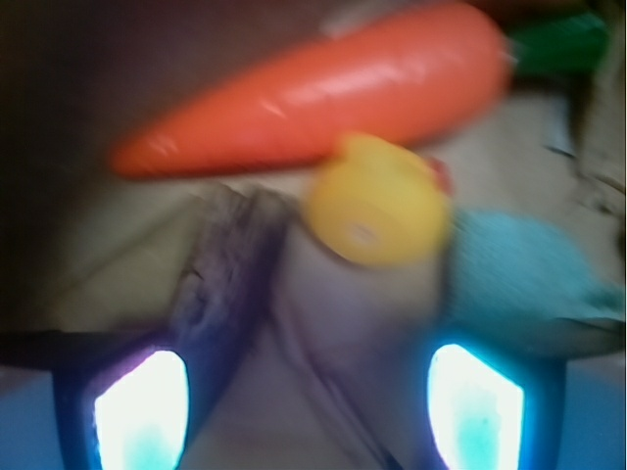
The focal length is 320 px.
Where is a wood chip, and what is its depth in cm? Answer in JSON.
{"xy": [220, 284], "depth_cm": 7.7}
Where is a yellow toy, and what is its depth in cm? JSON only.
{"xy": [378, 201], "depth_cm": 6.4}
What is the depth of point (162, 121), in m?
0.072
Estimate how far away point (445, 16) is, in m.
0.063
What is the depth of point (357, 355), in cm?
8.6
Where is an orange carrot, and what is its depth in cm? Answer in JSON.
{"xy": [313, 89], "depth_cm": 6.4}
